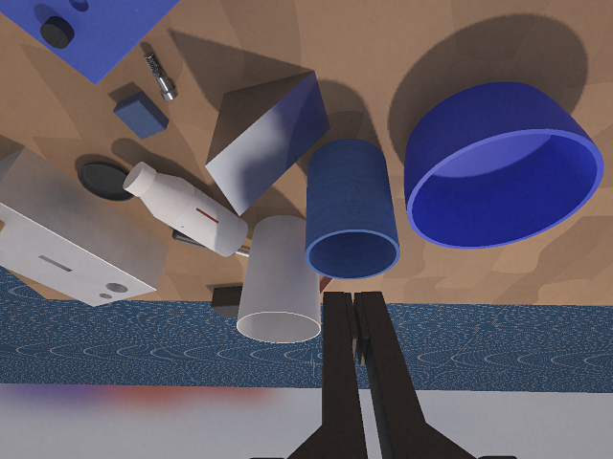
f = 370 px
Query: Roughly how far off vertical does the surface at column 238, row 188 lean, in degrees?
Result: 42
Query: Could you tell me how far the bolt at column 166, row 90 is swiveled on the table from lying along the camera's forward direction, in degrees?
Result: 12
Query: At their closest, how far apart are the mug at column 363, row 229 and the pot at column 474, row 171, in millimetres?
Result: 10
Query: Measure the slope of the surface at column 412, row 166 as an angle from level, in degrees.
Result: 85
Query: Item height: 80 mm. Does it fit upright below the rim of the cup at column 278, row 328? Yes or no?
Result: yes
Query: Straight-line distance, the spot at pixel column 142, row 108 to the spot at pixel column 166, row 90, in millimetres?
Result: 26
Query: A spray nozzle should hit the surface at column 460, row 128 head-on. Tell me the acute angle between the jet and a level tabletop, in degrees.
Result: 4
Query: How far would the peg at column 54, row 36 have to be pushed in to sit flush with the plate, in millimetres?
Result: 8
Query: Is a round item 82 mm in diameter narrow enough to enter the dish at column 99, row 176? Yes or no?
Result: no
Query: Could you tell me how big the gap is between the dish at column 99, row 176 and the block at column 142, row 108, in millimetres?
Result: 56
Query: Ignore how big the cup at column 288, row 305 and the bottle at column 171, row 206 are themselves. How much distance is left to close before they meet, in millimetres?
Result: 14
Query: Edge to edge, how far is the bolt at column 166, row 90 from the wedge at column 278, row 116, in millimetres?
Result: 34
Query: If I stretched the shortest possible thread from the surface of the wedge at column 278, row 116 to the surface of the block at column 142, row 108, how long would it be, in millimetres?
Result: 56
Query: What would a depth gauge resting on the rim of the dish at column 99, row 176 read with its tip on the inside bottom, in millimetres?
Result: 7
